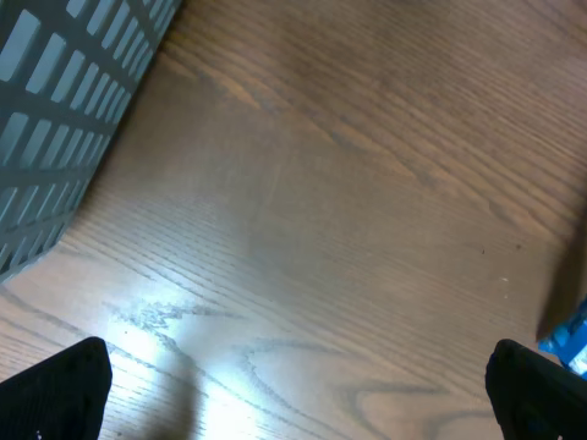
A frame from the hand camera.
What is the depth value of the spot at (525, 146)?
Approximately 391 mm.

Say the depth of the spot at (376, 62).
Approximately 367 mm.

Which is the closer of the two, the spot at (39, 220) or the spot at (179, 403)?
The spot at (39, 220).

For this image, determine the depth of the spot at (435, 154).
Approximately 382 mm.

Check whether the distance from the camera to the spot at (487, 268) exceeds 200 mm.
Yes.

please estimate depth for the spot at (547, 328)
Approximately 412 mm.

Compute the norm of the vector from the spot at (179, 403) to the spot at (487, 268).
Approximately 331 mm.

